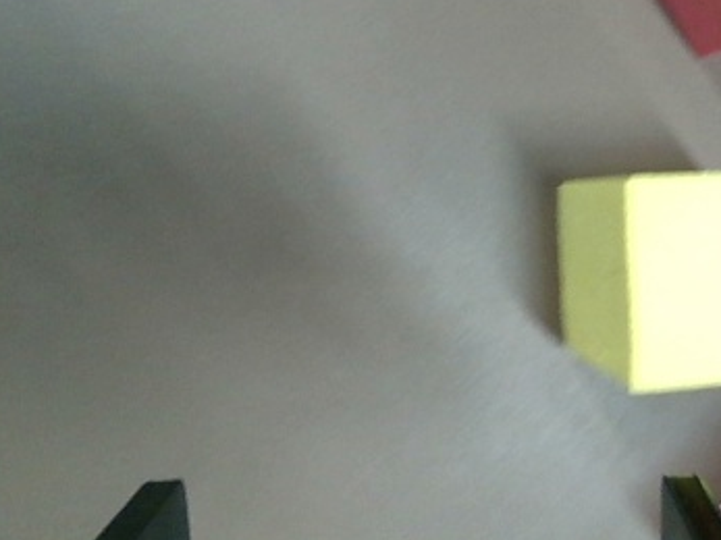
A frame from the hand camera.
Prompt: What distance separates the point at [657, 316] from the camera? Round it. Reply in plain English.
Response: Measured from the camera, the point at [657, 316] is 0.21 m away.

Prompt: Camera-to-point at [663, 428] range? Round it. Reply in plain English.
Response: The point at [663, 428] is at a depth of 0.28 m.

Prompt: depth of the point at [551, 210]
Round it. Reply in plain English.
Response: The point at [551, 210] lies at roughly 0.28 m from the camera.

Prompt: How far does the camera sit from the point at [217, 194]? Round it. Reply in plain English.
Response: The z-distance from the camera to the point at [217, 194] is 0.27 m.

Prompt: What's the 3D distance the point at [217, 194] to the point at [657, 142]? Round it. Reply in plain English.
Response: Measured in 3D, the distance from the point at [217, 194] to the point at [657, 142] is 0.15 m.

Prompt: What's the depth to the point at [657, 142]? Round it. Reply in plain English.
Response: The point at [657, 142] has a depth from the camera of 0.28 m.

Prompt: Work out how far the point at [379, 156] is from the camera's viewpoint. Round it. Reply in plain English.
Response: The point at [379, 156] appears at a camera distance of 0.27 m.

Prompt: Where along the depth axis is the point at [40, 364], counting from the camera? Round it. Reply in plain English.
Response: The camera sees the point at [40, 364] at a depth of 0.27 m.

